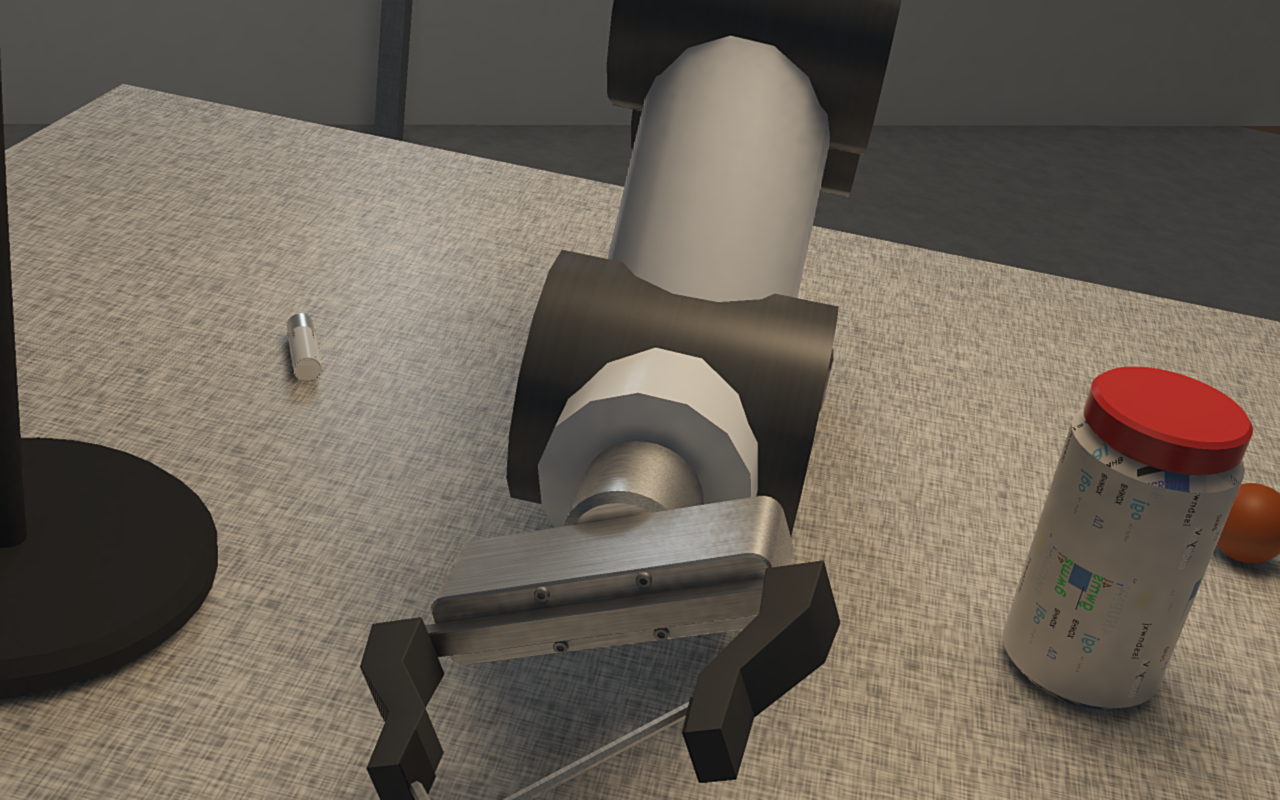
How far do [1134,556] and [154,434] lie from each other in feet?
1.457

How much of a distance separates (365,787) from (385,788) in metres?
0.121

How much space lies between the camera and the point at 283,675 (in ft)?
1.899

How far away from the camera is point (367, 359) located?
0.805m

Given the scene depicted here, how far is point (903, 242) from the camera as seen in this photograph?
3627 millimetres

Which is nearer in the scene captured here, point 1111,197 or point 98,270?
point 98,270

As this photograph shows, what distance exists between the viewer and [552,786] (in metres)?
0.402

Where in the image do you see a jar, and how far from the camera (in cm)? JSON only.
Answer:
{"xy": [1126, 536], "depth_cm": 58.7}

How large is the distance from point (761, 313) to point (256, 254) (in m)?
0.434

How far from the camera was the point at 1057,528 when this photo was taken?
61.1 cm

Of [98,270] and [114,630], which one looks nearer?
[114,630]

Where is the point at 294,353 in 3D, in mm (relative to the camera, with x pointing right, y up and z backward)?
(-179, 24, -776)

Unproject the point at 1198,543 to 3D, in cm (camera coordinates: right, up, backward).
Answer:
(21.9, -5.6, -58.9)

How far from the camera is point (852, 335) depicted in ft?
3.013

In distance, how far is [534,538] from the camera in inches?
19.70

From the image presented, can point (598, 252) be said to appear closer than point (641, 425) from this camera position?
No

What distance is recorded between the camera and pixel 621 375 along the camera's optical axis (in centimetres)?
53.9

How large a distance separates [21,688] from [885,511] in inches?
15.93
